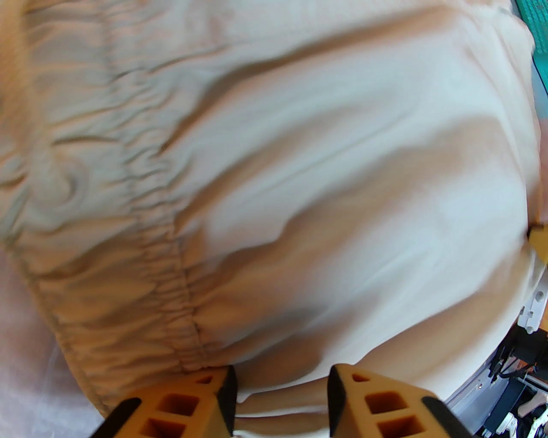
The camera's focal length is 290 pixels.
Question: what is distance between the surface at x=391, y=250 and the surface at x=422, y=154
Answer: About 1.8 in

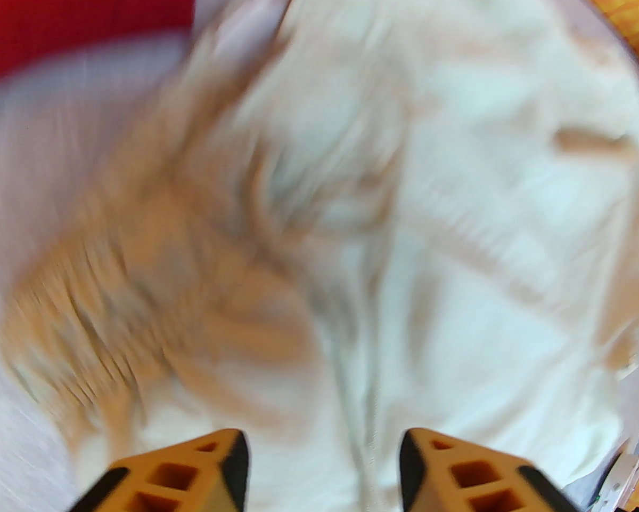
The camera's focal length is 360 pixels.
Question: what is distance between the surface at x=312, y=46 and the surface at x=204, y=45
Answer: About 2.0 in

